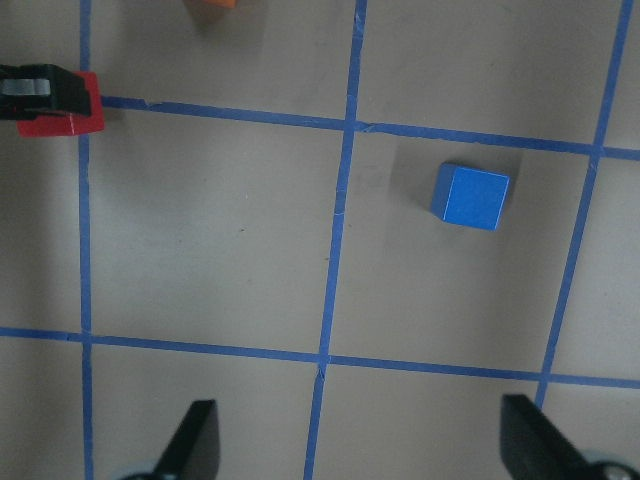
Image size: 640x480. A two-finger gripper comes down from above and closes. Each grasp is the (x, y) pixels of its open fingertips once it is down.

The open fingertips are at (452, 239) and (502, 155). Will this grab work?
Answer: Yes

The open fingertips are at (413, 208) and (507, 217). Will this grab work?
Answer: Yes

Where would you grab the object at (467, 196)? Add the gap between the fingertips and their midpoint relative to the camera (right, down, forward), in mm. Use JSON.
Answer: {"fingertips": [[451, 153], [483, 233]], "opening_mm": 82, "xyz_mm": [134, -43, 430]}

